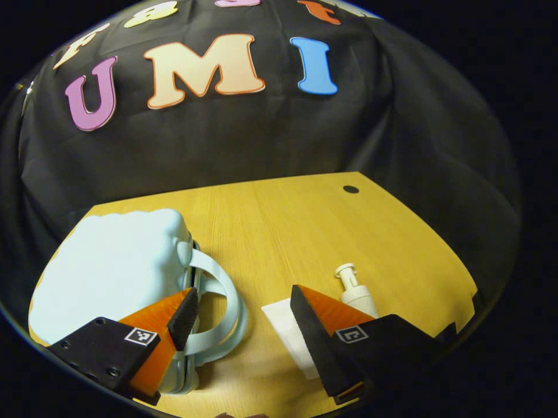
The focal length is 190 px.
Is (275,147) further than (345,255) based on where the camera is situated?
Yes

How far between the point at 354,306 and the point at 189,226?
398mm

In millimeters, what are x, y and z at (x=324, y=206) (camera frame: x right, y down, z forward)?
(125, -8, 495)

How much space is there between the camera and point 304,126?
572 millimetres

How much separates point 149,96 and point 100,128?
0.22m

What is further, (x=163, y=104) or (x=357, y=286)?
(x=163, y=104)

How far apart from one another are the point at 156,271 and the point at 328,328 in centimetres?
16.0

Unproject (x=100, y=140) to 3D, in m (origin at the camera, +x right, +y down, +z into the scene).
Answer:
(-0.578, -0.277, 0.364)

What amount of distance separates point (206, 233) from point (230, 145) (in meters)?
0.33

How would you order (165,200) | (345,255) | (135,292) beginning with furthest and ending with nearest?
(165,200)
(345,255)
(135,292)

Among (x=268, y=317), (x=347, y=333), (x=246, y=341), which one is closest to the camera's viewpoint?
(x=347, y=333)

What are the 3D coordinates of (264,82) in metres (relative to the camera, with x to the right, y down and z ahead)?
(-0.021, -0.436, 0.442)

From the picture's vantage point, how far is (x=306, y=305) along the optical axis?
0.376ft

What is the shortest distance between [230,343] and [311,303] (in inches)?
5.29

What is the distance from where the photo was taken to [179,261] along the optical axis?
0.599 ft

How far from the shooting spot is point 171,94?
1.240 feet

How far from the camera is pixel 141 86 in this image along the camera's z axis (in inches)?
12.56

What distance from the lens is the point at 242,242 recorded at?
370mm

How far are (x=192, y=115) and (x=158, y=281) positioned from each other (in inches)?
20.57

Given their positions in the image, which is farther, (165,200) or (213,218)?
(165,200)

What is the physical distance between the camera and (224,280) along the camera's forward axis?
0.641 ft

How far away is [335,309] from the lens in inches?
4.04

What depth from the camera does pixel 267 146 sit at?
1.902 ft
